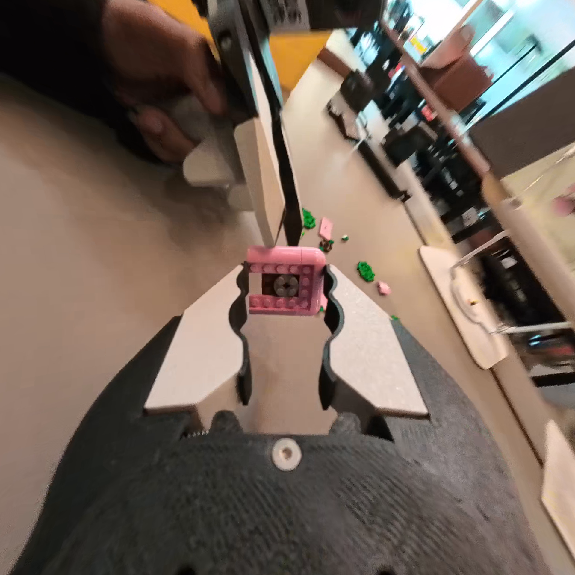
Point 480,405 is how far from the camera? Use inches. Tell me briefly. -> The range from the camera to point 480,405 is 12.8 in.
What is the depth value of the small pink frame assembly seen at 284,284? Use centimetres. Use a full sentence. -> The estimated depth of the small pink frame assembly seen at 284,284 from the camera is 15.1 cm.
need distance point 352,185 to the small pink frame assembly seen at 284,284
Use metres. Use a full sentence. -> The direct distance between point 352,185 and the small pink frame assembly seen at 284,284 works out to 0.325 m.
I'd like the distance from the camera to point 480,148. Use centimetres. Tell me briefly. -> The range from the camera to point 480,148 is 33.7 cm.
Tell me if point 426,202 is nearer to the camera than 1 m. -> yes
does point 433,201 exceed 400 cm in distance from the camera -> no
